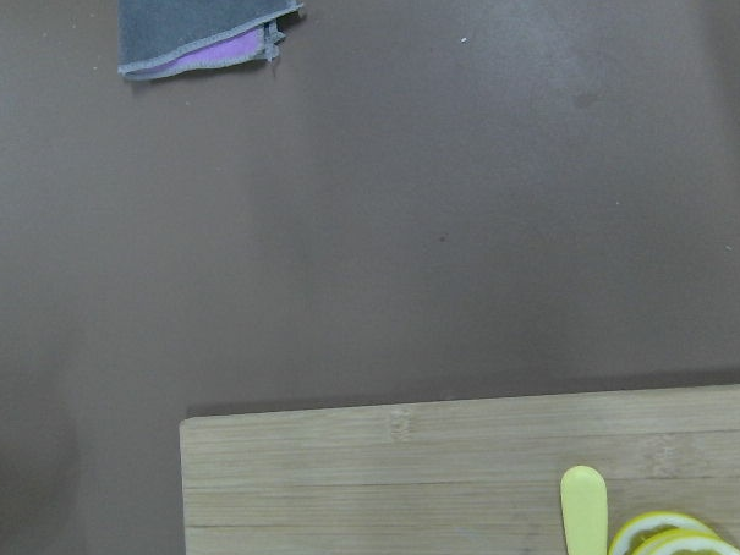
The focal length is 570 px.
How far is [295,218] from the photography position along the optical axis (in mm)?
366

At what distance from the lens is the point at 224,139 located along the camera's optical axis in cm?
38.3

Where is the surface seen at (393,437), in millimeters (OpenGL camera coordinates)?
(13, -91, -322)

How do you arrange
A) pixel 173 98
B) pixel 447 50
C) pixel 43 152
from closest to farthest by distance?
pixel 447 50 → pixel 173 98 → pixel 43 152

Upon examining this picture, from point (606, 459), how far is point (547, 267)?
106 millimetres

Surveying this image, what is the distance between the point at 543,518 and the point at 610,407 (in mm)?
68

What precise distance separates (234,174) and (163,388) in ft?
0.50

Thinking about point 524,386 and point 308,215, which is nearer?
point 524,386

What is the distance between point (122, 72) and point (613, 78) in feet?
1.06

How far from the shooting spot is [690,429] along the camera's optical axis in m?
0.28

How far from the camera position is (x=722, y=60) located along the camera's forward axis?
0.31 m

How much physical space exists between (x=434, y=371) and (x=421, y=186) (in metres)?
0.11

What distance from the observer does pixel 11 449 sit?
16.15 inches

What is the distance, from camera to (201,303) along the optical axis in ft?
1.24

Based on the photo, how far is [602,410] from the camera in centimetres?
29.5

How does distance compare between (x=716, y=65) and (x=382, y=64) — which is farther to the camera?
(x=382, y=64)

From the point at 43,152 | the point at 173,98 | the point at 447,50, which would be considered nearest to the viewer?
the point at 447,50

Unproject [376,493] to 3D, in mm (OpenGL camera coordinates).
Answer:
(3, -122, -322)

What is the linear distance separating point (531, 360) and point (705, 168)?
0.14 metres

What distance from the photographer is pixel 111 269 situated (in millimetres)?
399

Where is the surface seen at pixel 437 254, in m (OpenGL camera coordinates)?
(0.040, 0.014, -0.340)

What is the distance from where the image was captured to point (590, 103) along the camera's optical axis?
0.32 meters

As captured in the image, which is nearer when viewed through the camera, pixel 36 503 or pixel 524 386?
pixel 524 386
